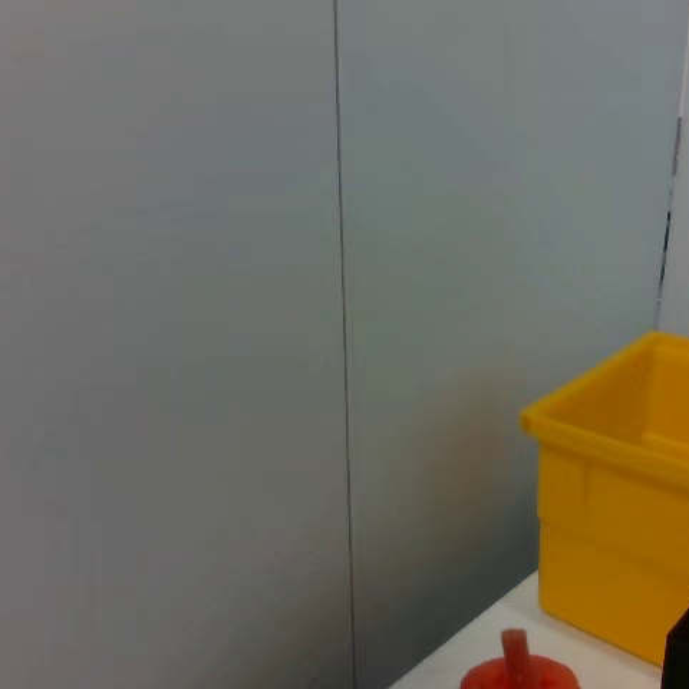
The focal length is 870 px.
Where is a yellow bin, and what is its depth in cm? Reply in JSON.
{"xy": [662, 503], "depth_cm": 37.7}
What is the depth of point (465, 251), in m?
0.47
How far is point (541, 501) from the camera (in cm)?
42.8
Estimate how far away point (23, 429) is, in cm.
29.6
